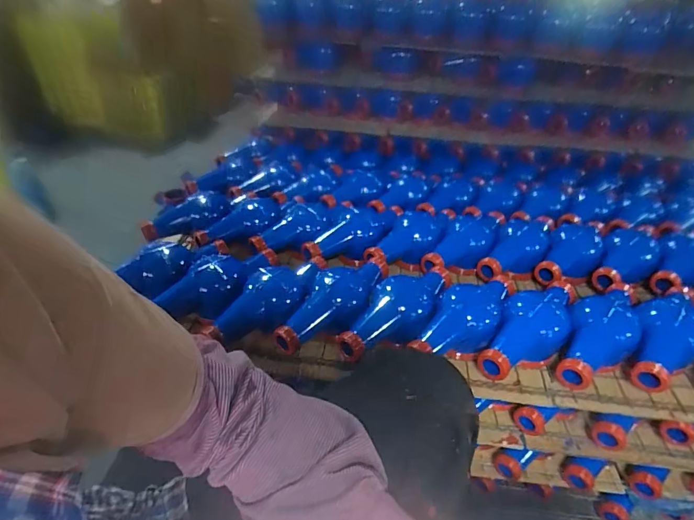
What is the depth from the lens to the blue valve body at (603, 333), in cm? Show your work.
Edge pixels: (586, 297), (586, 387)
Real span parallel to the image plane ≈ 12.9 cm
Span in the image = 387 - 297 = 90 px
Focal length ≈ 410 px
Distance from the camera = focal length · real span / span in the image = 410 · 12.9 / 90 = 58.8 cm
